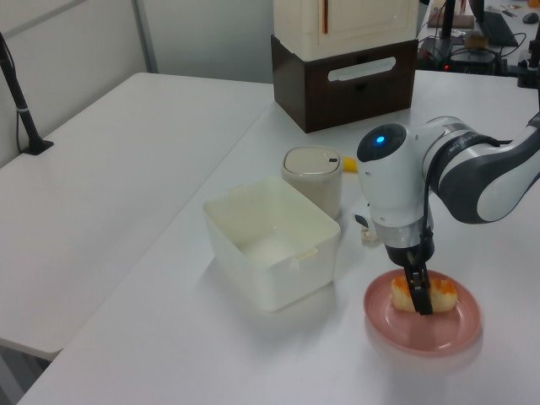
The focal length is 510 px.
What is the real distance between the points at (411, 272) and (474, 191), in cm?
22.6
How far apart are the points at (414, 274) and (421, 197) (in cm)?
15.1
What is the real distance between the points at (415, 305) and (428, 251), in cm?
9.3
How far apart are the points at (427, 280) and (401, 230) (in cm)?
14.1
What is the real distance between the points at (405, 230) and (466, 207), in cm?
11.8
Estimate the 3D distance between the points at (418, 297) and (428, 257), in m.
0.066
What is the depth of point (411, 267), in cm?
81.0
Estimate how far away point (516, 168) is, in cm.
62.8
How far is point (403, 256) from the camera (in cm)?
79.6
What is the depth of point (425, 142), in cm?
69.8
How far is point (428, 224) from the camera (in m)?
0.760
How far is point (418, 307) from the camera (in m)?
0.832
